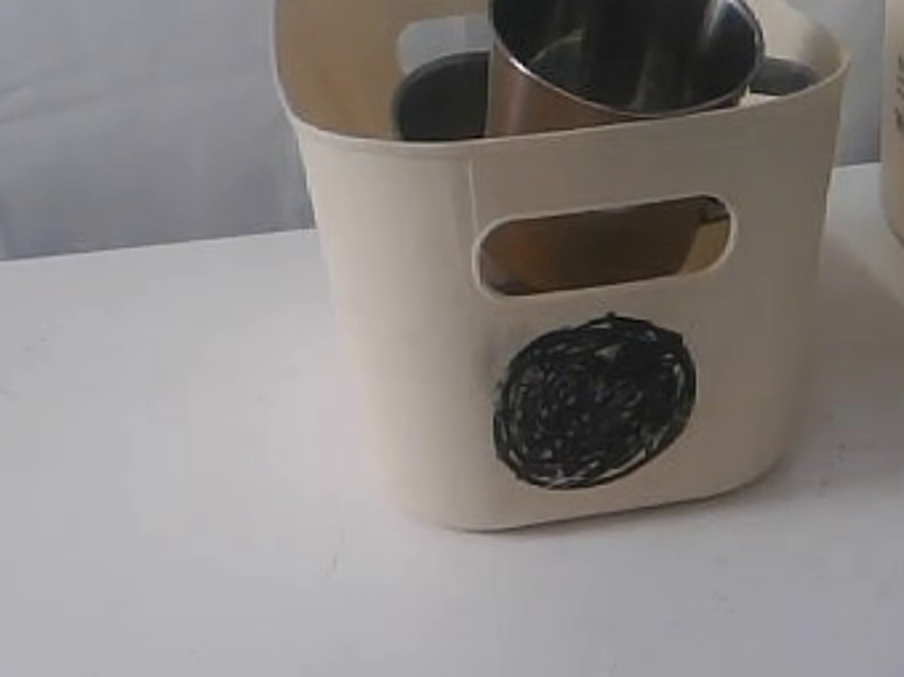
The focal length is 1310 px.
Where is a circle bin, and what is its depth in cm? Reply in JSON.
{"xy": [556, 262], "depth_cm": 40.2}
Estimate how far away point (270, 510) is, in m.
0.478
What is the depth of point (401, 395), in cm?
42.6
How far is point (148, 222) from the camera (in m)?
0.751
